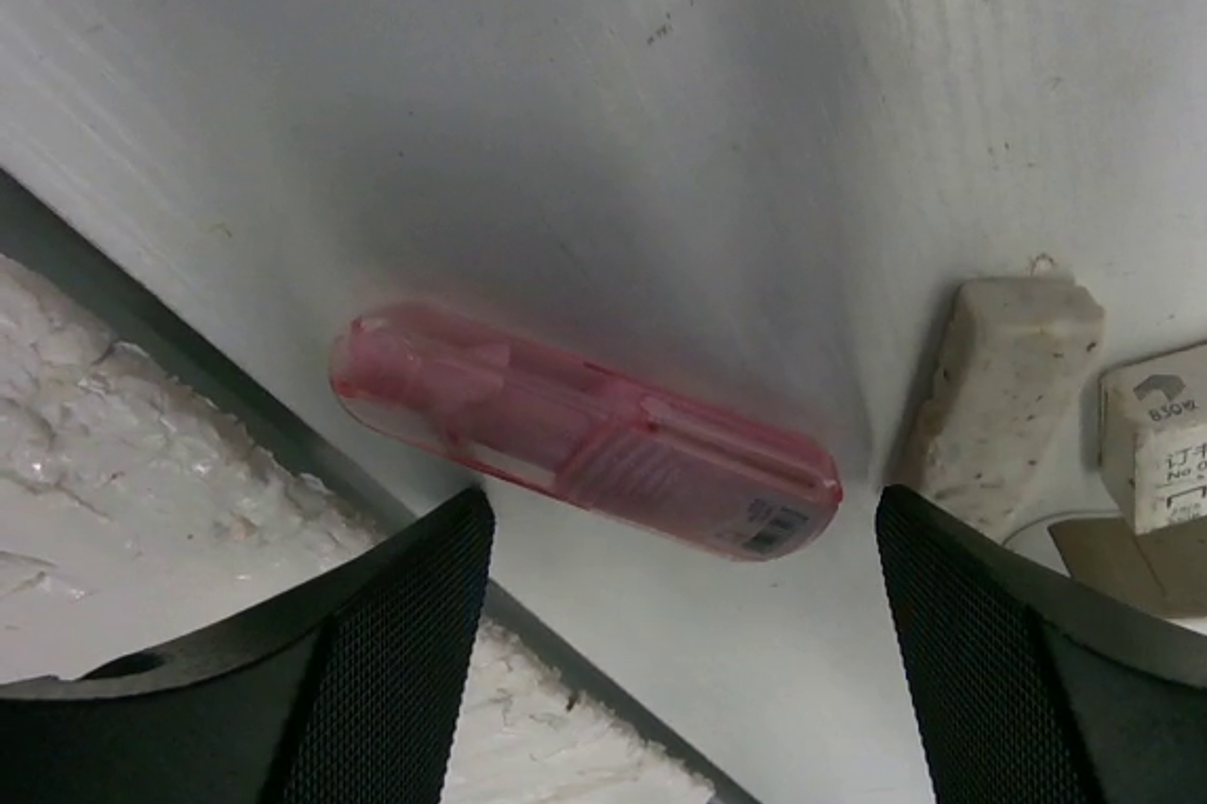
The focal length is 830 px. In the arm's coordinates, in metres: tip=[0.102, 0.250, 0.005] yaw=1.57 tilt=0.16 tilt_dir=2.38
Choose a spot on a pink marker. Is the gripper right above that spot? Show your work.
Pink marker: at (502, 405)
Spot straight below the gripper: (683, 480)
Error right in the image ≈ -0.027 m
Error up in the image ≈ 0.032 m
Image right, in the arm's axes = (cos(yaw), sin(yaw)) = (cos(1.57), sin(1.57)) = (0.001, 1.000)
Image up, in the arm's axes = (-sin(yaw), cos(yaw)) = (-1.000, 0.001)
Move = error right · image right + error up · image up = -0.027 · (0.001, 1.000) + 0.032 · (-1.000, 0.001) = (-0.032, -0.027) m
Target = tip + move = (0.102, 0.250) + (-0.032, -0.027) = (0.070, 0.223) m
Length of the move = √((-0.032)² + (-0.027)²) = 0.042 m
Lined up (within 0.02 m)? 0.042 ≥ 0.02, so no
